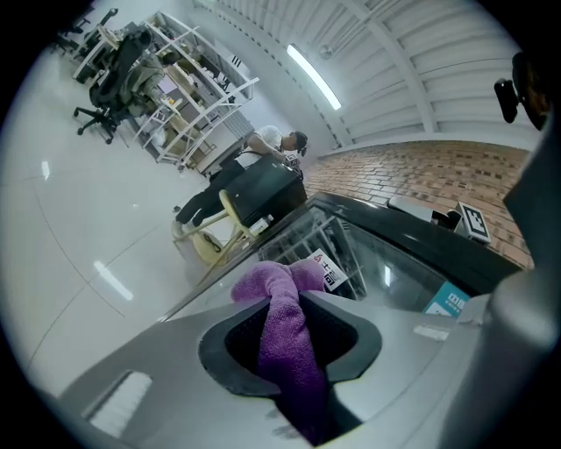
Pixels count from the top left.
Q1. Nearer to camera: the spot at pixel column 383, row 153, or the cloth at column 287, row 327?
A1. The cloth at column 287, row 327

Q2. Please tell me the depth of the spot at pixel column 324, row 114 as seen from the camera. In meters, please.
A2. 2.083 meters

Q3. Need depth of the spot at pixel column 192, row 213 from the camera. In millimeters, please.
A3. 1188 millimeters

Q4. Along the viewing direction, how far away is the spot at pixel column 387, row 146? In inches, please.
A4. 45.0 inches

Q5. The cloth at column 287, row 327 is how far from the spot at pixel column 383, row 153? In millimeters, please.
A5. 1679 millimeters

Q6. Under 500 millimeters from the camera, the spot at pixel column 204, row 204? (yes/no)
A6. No

